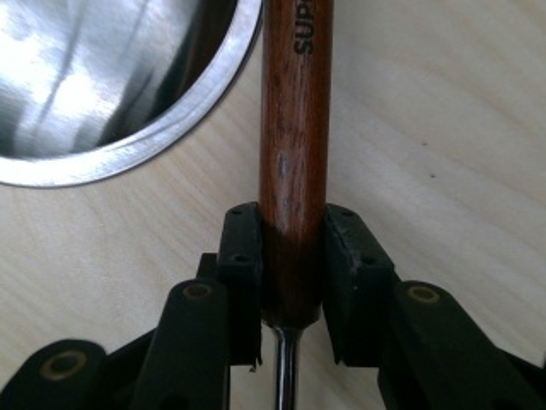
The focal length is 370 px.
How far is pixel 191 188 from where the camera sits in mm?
123

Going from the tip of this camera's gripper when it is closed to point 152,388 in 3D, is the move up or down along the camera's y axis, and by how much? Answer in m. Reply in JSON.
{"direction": "down", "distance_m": 0.017}

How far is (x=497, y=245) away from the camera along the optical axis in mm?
126

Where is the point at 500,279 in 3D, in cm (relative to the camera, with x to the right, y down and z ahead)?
(7.5, 2.4, 12.6)

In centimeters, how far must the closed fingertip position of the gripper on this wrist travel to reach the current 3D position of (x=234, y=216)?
2.5

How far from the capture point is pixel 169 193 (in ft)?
0.403

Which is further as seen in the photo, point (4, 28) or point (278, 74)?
point (4, 28)

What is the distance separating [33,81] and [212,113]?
60 millimetres

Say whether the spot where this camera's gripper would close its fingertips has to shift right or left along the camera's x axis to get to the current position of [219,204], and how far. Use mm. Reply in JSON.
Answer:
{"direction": "left", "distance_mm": 20}

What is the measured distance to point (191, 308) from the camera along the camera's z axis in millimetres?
63

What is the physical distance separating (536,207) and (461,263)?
3.1cm

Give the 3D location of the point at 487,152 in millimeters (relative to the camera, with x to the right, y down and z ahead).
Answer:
(70, -17, 126)

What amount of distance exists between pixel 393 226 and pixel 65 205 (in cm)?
11.0

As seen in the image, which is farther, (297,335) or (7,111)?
(7,111)

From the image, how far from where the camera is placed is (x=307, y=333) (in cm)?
11.9

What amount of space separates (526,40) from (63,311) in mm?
179

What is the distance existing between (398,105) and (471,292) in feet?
0.219

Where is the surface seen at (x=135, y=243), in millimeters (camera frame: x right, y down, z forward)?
(-46, 13, 123)

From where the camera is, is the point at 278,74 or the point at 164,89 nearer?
the point at 278,74

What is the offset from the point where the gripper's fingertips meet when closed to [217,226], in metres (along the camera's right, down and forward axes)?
(-0.021, 0.001, 0.011)

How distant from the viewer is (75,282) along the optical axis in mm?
122

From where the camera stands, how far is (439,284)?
125mm

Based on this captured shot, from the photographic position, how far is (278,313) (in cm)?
8.6

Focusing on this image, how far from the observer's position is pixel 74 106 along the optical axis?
118 mm

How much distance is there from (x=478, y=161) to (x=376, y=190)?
0.115ft
